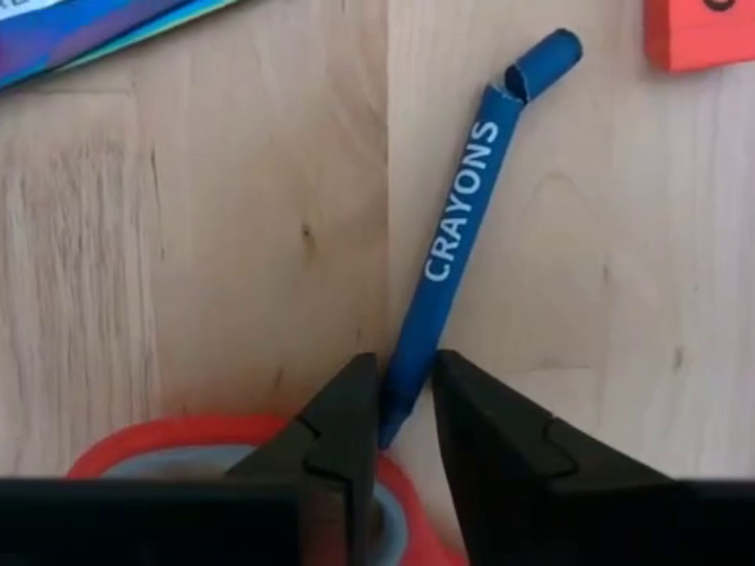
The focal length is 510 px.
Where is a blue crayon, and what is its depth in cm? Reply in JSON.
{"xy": [453, 220], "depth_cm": 8.6}
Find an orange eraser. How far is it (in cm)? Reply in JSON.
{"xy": [705, 29], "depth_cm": 8.5}
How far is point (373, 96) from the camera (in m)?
0.083
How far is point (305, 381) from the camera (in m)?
0.094
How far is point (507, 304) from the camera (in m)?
0.093
